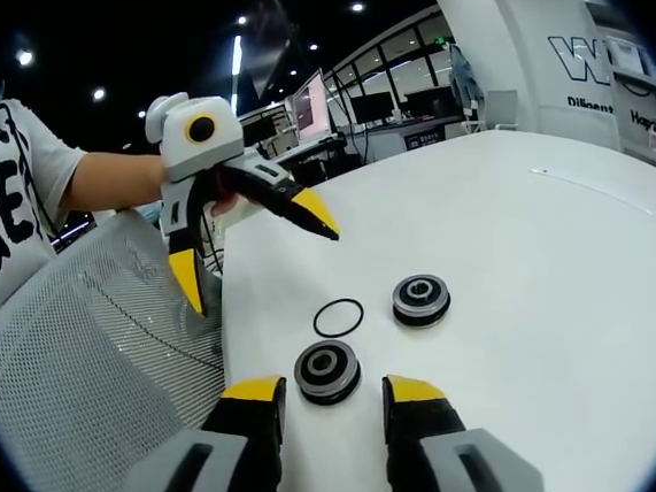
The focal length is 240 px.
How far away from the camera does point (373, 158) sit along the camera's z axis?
232.0cm

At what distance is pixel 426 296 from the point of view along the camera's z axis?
0.157 metres

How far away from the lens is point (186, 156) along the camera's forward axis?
169 millimetres

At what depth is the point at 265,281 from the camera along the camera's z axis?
0.970 ft

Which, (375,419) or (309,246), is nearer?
(375,419)

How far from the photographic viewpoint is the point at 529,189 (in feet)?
0.917

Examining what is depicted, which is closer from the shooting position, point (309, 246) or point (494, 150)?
point (309, 246)

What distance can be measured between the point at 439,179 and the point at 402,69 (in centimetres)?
382.9

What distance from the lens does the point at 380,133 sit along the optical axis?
2.034 meters

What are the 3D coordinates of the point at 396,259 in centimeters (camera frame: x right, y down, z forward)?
(7.1, 1.3, 24.4)

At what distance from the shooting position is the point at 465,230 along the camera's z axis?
24.7 cm

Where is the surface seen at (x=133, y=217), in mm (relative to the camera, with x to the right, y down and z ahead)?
(-281, -47, 270)

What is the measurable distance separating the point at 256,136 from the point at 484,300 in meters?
3.538

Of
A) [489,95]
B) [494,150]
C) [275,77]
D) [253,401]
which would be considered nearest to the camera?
[253,401]

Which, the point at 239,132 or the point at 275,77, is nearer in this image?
the point at 239,132

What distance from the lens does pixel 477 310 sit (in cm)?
15.0

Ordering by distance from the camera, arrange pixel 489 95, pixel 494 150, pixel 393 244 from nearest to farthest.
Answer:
1. pixel 393 244
2. pixel 494 150
3. pixel 489 95

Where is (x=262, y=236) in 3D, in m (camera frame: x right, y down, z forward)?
(-0.124, -0.020, 0.453)

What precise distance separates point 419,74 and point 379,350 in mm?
3980

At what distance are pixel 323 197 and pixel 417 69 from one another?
3.659 metres

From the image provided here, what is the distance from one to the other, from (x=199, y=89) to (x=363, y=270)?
4302 mm

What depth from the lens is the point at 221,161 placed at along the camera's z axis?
0.200 metres

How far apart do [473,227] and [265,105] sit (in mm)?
4672
